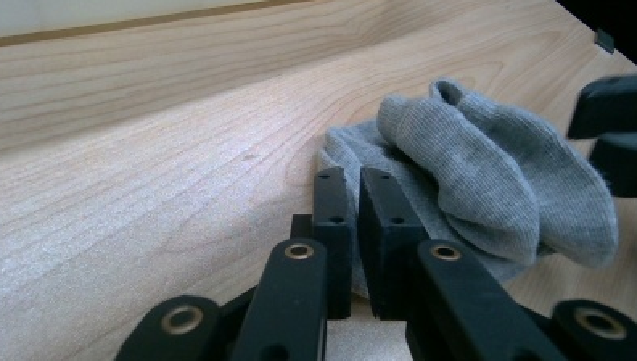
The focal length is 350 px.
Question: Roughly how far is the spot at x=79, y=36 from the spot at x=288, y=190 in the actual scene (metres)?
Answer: approx. 0.093 metres

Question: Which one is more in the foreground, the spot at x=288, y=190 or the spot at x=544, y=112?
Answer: the spot at x=288, y=190

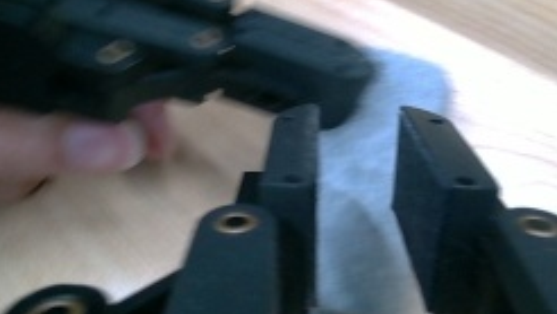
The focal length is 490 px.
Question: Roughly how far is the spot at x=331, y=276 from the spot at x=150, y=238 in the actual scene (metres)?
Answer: approx. 0.070 metres

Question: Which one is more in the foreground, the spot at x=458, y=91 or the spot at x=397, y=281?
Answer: the spot at x=397, y=281

